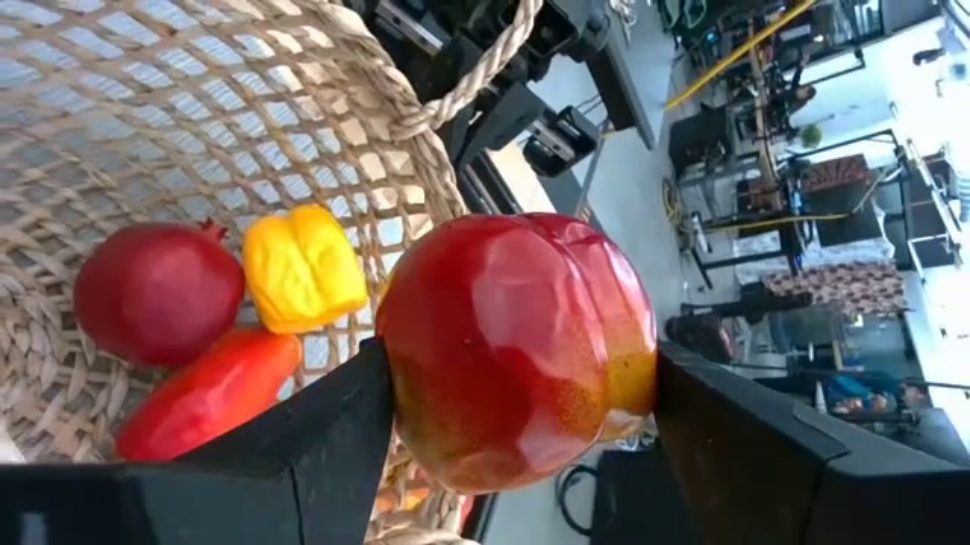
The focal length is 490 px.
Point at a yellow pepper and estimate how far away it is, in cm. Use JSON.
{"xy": [305, 277], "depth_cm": 29.7}
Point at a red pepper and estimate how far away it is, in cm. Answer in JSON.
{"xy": [217, 394], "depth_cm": 27.1}
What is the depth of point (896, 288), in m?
4.008
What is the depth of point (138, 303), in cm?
26.1
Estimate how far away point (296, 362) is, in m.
0.335
